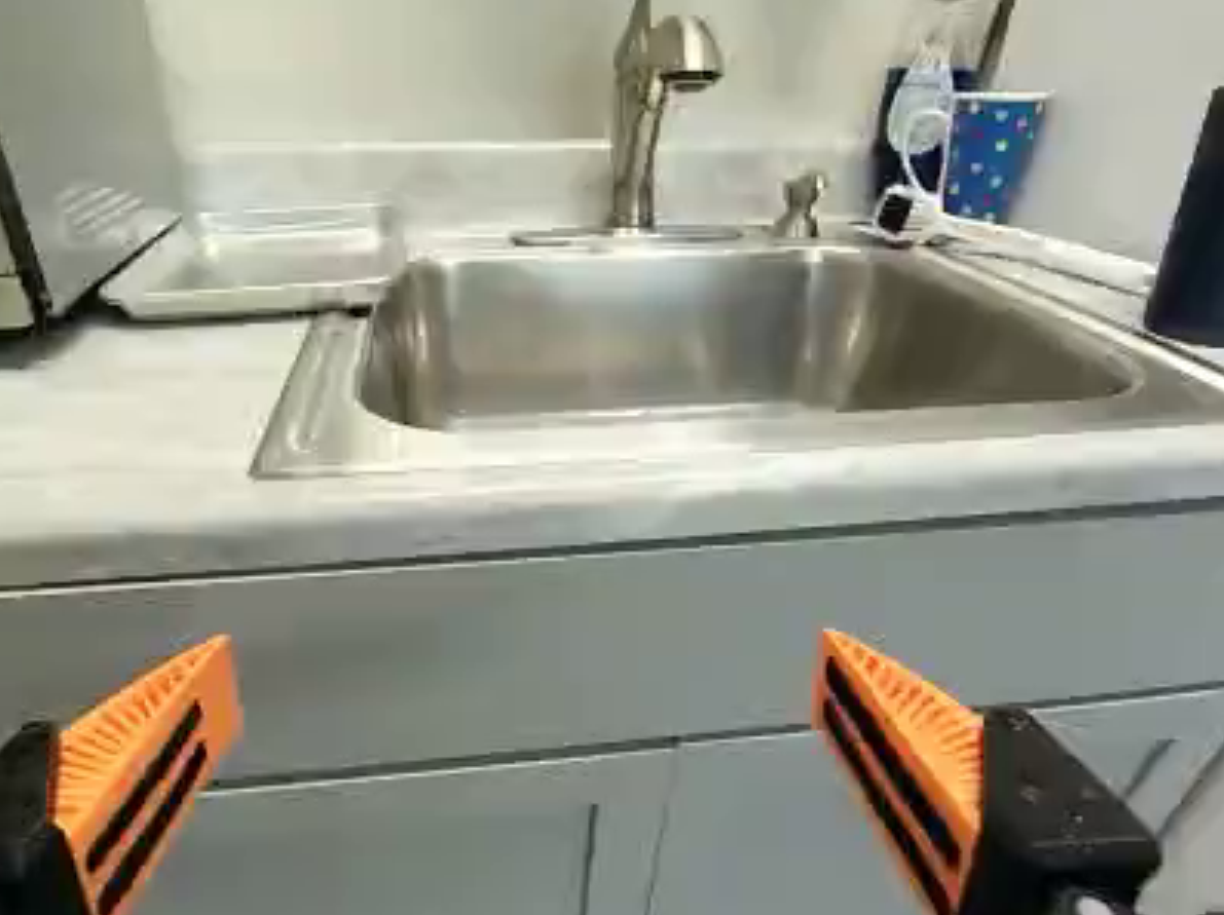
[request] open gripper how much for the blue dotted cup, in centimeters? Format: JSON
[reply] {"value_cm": 8.1}
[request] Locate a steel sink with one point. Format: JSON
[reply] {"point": [738, 352]}
